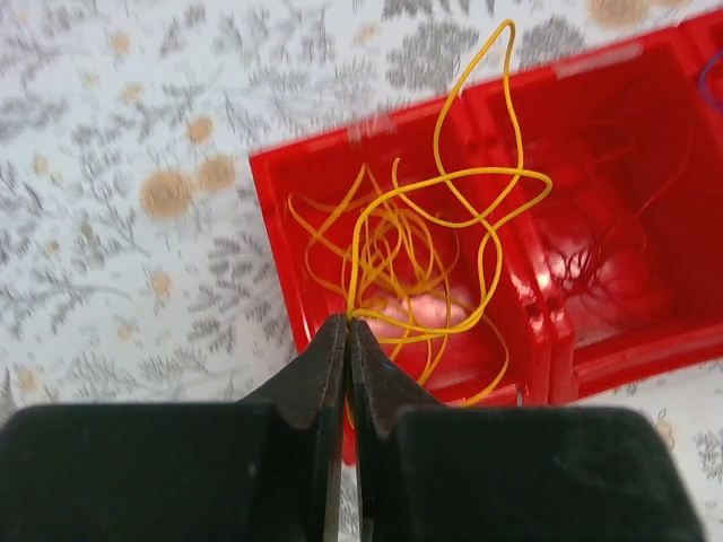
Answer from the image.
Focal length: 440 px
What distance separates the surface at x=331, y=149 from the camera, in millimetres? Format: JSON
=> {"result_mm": 237}
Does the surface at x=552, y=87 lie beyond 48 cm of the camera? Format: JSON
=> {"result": false}
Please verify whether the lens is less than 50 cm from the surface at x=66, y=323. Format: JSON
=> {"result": true}
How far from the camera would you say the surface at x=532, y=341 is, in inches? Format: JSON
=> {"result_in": 8.3}
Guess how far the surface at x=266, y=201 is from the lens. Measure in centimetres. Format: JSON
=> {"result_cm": 23.3}
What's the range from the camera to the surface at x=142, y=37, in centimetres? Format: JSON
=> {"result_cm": 35.0}
